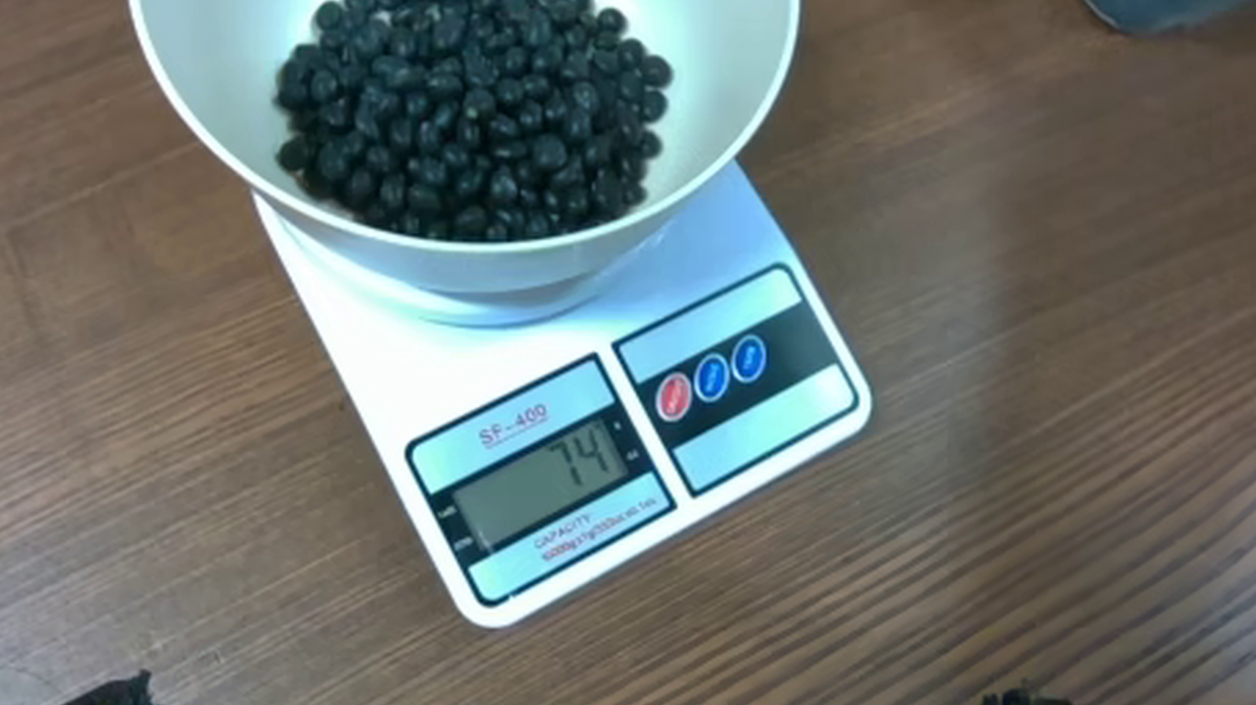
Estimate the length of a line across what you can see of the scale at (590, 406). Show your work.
True size ≈ 14.9 cm
Edges: (366, 423), (766, 213)
Size in the image = √((766 − 366)² + (423 − 213)²) = 452 px
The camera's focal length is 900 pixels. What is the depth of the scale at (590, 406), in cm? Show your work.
Distance = focal length × true size ÷ size in the image = 900 × 14.9 ÷ 452 = 29.7 cm
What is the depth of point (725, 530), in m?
0.297
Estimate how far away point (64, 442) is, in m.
0.280
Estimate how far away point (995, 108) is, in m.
0.357
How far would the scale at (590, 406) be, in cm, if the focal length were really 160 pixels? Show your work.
Distance = focal length × true size ÷ size in the image = 160 × 14.9 ÷ 452 = 5.3 cm
